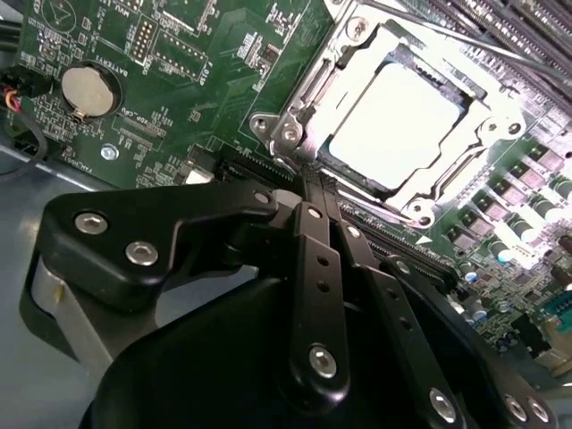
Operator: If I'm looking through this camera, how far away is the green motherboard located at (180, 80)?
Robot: 143 mm
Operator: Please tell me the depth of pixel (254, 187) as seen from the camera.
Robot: 116 mm
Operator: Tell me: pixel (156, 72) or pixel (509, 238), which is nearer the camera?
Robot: Pixel (156, 72)
